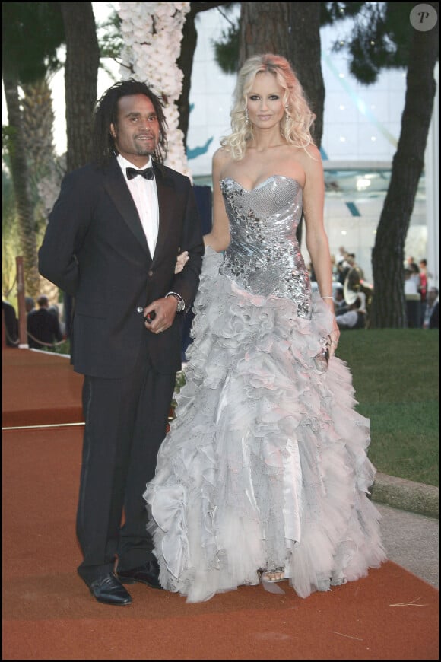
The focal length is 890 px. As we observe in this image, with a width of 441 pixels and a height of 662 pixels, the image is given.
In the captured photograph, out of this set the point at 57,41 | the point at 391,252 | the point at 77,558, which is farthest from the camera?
the point at 57,41

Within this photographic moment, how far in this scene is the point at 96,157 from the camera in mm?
3752

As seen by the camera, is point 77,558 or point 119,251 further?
point 77,558

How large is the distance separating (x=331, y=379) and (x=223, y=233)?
0.86 metres

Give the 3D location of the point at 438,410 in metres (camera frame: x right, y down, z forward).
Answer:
(2.11, 0.77, 8.63)

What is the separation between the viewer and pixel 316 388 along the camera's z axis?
12.8ft

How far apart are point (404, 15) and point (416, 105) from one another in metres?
3.24

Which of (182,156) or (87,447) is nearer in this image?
(87,447)

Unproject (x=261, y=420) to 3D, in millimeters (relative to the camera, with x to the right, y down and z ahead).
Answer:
(169, 371, 3695)

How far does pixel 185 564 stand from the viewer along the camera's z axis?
3705 millimetres

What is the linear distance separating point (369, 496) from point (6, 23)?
588 inches

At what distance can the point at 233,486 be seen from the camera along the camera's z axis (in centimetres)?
366

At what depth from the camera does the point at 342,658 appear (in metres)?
3.10

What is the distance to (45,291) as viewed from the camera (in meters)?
26.8

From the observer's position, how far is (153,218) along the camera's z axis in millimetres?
3811

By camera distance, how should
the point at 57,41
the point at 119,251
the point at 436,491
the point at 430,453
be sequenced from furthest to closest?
the point at 57,41, the point at 430,453, the point at 436,491, the point at 119,251

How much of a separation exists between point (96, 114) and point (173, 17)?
4071mm

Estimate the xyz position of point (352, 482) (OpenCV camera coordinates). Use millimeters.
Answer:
(588, 676, 3961)

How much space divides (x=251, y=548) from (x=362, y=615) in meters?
0.51

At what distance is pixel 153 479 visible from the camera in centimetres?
384

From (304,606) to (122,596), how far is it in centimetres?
75

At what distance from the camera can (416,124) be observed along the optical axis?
49.2 feet

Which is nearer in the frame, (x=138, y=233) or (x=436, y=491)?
(x=138, y=233)
